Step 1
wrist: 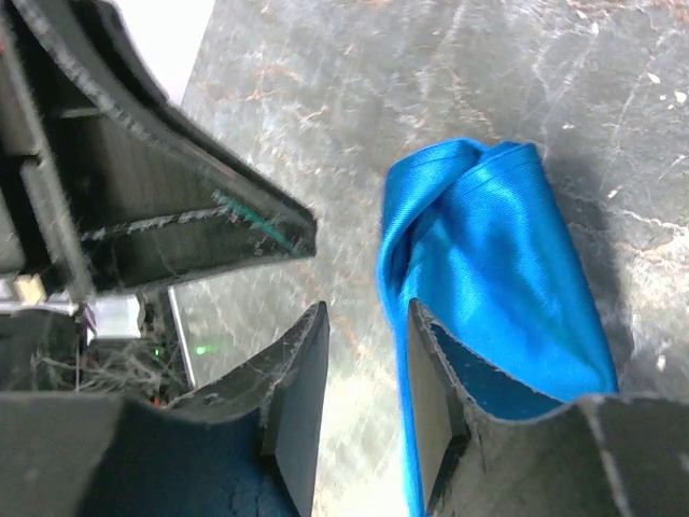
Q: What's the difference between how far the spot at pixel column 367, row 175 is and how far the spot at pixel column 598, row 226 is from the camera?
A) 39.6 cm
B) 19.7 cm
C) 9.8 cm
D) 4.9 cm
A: C
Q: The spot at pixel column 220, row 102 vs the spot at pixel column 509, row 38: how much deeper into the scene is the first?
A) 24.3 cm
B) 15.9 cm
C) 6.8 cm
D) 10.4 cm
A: A
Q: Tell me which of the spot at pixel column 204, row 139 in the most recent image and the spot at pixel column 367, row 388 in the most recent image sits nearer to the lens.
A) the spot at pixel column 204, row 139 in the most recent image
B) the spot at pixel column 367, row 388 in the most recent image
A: A
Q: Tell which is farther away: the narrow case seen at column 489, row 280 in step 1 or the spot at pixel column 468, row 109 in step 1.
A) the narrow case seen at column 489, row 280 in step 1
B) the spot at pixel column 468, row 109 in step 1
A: B
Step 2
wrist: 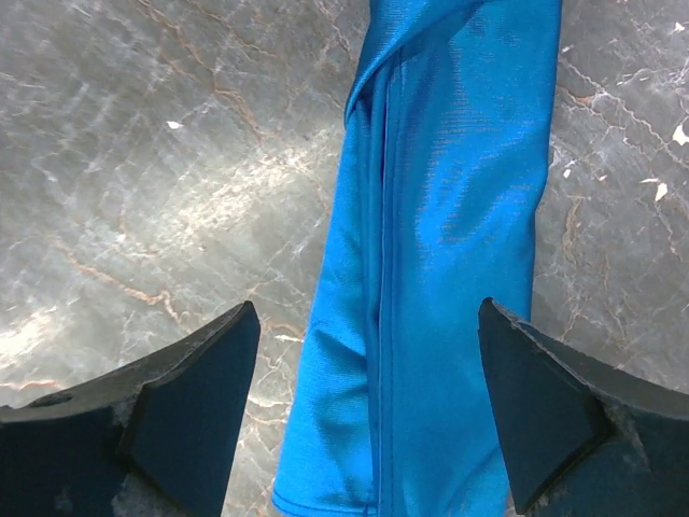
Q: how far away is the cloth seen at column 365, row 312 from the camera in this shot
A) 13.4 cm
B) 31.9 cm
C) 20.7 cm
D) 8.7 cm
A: C
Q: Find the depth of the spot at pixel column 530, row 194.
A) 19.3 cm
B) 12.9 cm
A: A
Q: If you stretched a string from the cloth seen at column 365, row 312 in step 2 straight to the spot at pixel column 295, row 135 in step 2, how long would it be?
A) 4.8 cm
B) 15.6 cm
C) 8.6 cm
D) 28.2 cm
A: C
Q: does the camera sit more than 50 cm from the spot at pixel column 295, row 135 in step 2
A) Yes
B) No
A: B
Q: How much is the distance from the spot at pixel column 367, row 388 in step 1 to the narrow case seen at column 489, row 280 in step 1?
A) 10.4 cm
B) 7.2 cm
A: A
